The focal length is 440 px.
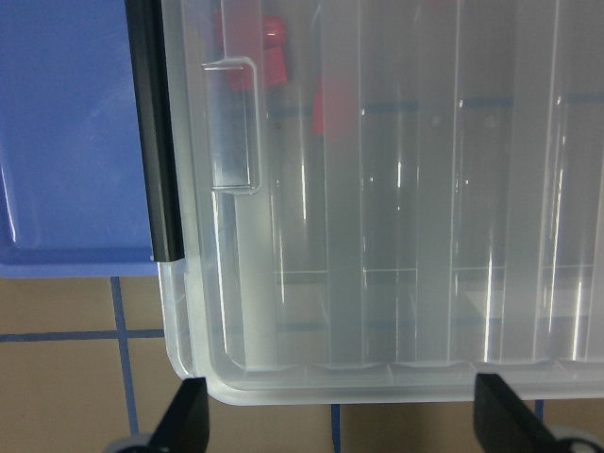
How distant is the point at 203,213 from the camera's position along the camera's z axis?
0.307 m

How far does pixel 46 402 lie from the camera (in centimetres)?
51.7

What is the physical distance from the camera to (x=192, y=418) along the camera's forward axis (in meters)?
0.126

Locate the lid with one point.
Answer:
(269, 46)

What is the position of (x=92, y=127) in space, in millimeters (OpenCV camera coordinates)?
(-218, -103, 448)

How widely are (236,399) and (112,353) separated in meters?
0.254

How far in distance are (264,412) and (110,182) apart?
0.314 metres

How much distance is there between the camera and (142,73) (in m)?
0.271

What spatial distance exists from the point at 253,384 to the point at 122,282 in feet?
0.790

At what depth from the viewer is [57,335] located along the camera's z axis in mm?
499

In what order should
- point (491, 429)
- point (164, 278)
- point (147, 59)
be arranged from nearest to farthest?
point (491, 429) → point (147, 59) → point (164, 278)

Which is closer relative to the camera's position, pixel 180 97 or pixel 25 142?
pixel 180 97

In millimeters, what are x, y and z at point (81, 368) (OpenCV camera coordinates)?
(-259, 163, 508)

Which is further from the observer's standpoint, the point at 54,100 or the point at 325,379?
the point at 54,100

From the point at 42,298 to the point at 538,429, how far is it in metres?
0.517

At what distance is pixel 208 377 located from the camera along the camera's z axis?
1.059 ft

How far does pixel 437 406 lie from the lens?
51.4 centimetres

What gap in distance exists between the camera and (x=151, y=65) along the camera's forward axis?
0.889ft
